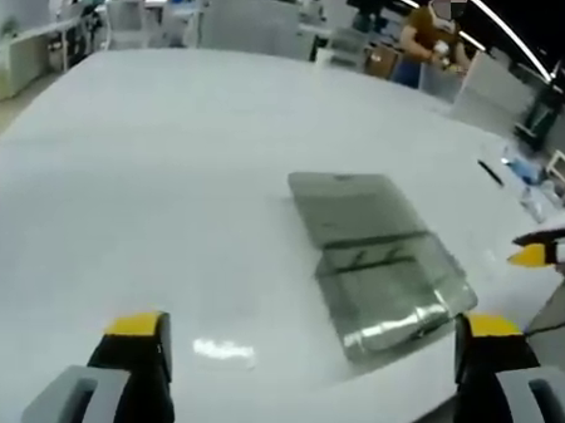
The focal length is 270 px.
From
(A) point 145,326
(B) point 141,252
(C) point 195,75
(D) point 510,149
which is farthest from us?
(D) point 510,149

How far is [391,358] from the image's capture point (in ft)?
0.734

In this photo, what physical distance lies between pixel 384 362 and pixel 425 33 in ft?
6.015

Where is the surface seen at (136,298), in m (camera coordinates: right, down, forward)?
(-0.144, 0.084, 0.222)

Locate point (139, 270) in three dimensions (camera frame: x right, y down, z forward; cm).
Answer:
(-14.8, 6.1, 24.3)

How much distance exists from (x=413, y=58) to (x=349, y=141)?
1280 millimetres

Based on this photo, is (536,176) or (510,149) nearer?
(536,176)

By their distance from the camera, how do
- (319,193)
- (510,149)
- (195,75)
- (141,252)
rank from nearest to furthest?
(141,252)
(319,193)
(195,75)
(510,149)

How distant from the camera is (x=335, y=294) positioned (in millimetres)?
272

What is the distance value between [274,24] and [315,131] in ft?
2.836

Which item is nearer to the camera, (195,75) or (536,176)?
(195,75)

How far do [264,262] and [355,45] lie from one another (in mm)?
3137

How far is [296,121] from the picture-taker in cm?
55.1

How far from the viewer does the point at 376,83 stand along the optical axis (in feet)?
3.445

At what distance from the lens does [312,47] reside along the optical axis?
8.507 ft

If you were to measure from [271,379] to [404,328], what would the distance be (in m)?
0.155

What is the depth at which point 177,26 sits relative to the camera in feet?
6.183

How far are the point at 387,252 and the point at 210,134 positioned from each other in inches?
13.59

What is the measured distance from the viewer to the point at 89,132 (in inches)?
15.25

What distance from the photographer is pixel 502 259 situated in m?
0.364

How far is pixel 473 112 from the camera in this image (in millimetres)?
1002

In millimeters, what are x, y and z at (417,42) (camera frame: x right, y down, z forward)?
(847, -1100, 1304)

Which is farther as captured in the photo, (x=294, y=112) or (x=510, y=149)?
(x=510, y=149)
